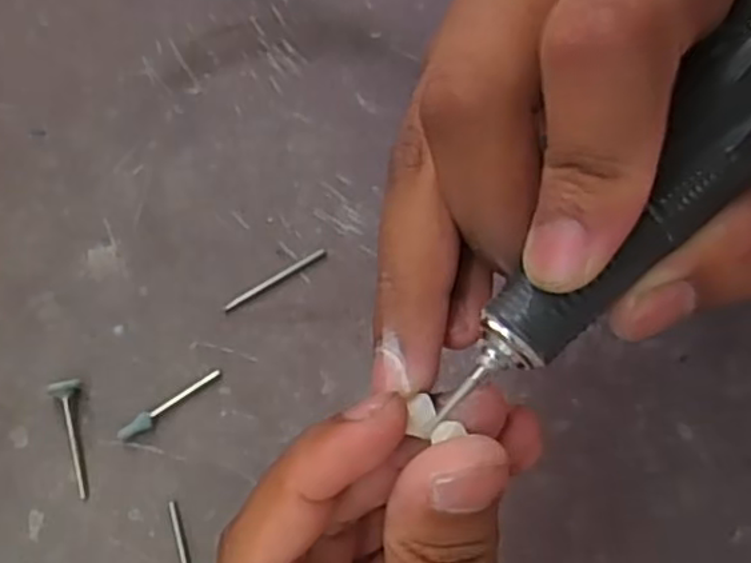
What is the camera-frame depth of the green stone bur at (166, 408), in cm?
27.3
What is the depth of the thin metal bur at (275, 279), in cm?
28.9
